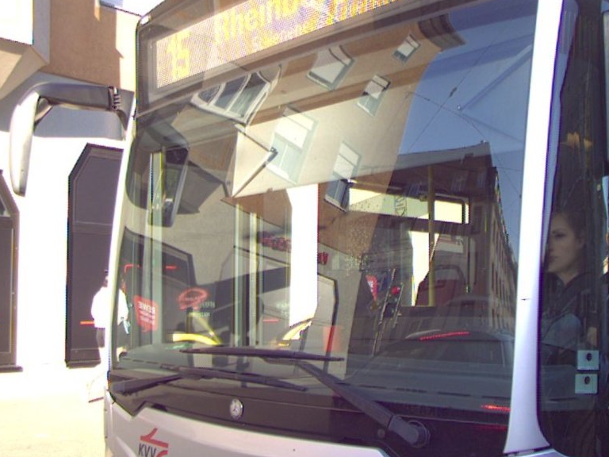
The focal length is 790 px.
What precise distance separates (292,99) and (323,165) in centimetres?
28

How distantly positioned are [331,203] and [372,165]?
2.12 metres

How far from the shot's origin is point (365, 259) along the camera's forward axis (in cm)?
377

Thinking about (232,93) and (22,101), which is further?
(22,101)

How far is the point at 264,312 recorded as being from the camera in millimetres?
4684

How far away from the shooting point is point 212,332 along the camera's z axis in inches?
170

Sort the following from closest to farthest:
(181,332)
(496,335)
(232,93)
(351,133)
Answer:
(496,335), (351,133), (232,93), (181,332)

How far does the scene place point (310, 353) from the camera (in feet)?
9.66

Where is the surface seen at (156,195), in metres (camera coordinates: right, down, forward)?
(-0.80, -0.17, 4.23)

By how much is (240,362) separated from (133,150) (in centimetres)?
139

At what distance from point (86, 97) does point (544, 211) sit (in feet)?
7.92

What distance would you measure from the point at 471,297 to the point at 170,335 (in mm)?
1987

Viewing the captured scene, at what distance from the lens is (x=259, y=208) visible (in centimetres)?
480

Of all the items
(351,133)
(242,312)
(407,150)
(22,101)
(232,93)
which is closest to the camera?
(407,150)

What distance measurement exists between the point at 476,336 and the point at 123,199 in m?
2.13

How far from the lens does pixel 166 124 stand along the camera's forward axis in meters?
3.95

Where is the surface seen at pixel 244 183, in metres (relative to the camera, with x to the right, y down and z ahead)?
(-0.28, -0.19, 3.57)

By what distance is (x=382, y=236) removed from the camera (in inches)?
150

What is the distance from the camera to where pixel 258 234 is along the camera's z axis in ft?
15.9

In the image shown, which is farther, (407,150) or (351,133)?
(351,133)

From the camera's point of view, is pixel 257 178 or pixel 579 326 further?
pixel 257 178

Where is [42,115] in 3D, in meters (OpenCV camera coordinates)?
(-1.35, -0.56, 3.98)

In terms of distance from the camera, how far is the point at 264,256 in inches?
187
